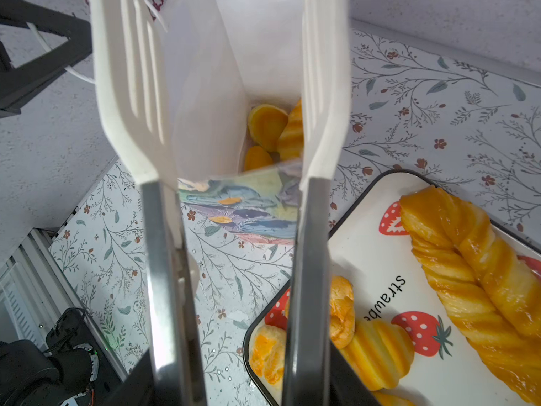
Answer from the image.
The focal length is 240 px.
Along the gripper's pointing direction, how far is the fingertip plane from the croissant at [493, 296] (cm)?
12.6 centimeters

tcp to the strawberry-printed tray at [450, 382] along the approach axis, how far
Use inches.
3.6 inches

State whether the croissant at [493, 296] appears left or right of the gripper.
Right

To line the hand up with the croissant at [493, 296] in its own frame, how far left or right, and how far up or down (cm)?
Right 28.4 centimeters, down 13.0 centimeters

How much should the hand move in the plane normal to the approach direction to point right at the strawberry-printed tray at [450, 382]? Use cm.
Right 24.6 centimeters, down 22.3 centimeters

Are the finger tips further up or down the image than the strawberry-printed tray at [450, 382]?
Up

